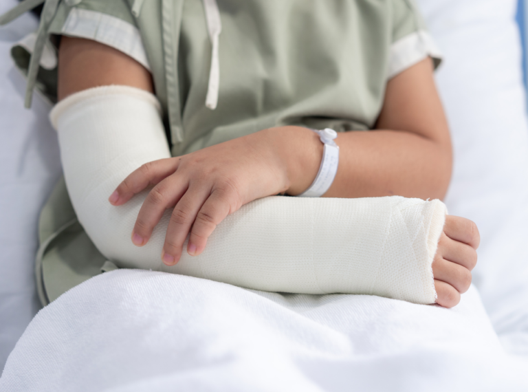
* **max dimension of the cast on upper arm at [248, 232]:** 9.8 inches
* **grip width for the cast on upper arm at [248, 232]:** 2.3 inches
* **the cast on upper arm at [248, 232] observed depth:** 13.3 inches
